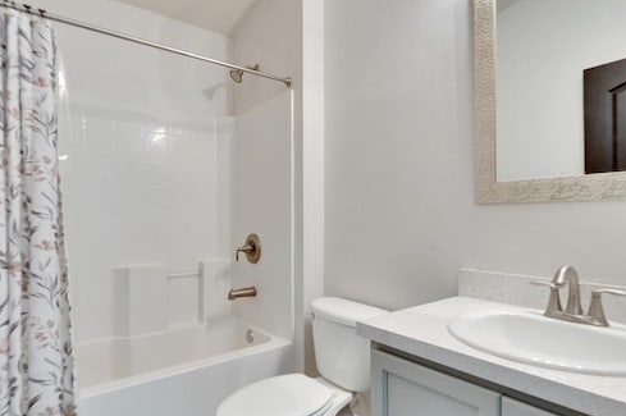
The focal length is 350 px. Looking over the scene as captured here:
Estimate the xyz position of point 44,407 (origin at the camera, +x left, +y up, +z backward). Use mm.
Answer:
(836, -626, -1073)

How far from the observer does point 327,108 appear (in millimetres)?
1856

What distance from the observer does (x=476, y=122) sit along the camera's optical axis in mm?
1191

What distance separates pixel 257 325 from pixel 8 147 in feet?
4.75

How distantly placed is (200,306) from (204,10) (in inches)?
74.7

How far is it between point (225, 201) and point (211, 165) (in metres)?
0.26

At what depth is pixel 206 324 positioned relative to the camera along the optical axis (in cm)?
227

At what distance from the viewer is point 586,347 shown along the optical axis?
79cm

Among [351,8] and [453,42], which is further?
[351,8]

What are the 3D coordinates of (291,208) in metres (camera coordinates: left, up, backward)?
(0.11, -0.01, -1.84)

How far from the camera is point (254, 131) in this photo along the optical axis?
2238 millimetres

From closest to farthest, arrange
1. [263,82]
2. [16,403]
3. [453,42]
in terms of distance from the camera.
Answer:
[16,403], [453,42], [263,82]

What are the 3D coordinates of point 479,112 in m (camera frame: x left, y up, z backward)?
(-0.57, 0.32, -1.18)

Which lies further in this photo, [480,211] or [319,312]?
[319,312]

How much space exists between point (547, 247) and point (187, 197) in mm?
2057

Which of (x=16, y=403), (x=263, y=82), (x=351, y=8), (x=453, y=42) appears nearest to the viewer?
(x=16, y=403)

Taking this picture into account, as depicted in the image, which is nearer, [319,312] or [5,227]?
[5,227]

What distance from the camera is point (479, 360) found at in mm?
642

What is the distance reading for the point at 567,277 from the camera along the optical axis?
2.82ft

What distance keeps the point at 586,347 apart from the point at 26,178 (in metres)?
1.67

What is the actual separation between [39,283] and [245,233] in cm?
125

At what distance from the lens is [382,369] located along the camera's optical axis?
847mm

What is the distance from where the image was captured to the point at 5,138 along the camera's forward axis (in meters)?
1.12
